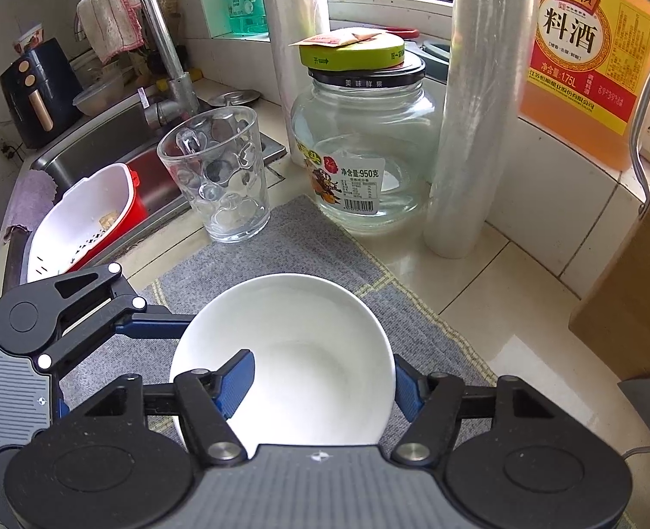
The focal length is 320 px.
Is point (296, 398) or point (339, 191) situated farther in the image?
point (339, 191)

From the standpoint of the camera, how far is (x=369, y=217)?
0.252 metres

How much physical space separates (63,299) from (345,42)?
0.218 metres

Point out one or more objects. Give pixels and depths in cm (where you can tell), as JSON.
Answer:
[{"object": "white bowl", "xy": [296, 359], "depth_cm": 15.5}, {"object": "empty glass jar", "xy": [365, 160]}]

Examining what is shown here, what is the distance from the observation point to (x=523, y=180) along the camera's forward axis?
0.694 feet

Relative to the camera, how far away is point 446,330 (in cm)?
20.4

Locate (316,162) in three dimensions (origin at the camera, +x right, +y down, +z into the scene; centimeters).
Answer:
(-0.6, -7.3, 22.3)

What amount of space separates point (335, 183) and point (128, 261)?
0.213 m

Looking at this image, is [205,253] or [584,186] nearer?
[584,186]

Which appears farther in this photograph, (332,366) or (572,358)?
(572,358)

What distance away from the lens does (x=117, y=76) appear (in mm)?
619

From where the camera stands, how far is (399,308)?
0.217m

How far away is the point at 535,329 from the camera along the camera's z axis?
0.199 meters

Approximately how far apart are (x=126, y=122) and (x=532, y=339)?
0.912m

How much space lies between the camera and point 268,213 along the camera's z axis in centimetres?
27.9

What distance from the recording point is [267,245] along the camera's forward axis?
0.856 ft

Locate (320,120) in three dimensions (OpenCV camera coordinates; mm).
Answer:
(-2, -99, 206)

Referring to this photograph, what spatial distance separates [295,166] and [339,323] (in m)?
0.232
